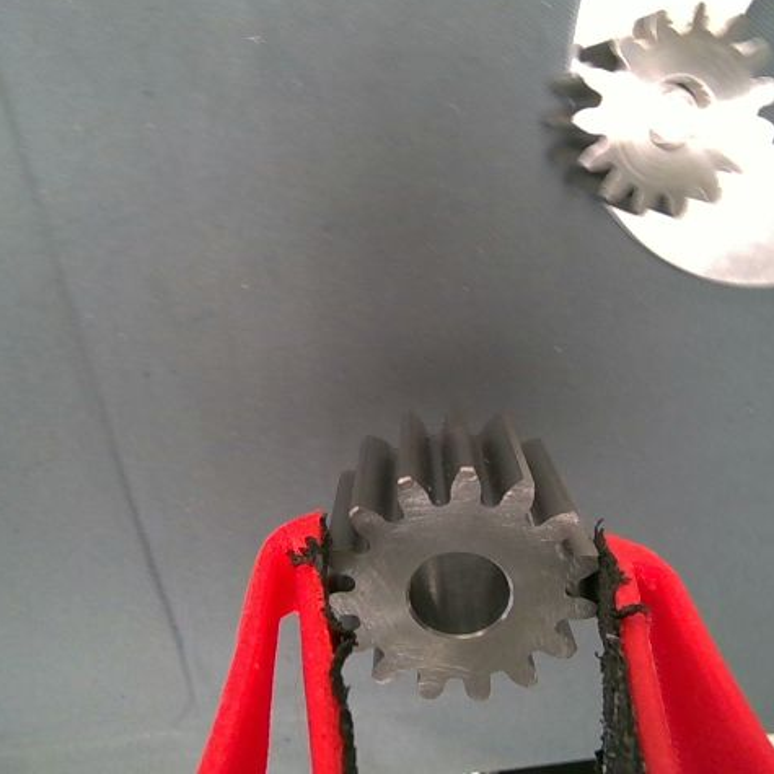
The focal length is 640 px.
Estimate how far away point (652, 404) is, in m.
0.236
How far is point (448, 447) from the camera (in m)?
0.095
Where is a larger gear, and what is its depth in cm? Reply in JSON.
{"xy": [461, 553], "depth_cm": 9.5}
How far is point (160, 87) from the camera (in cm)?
18.5
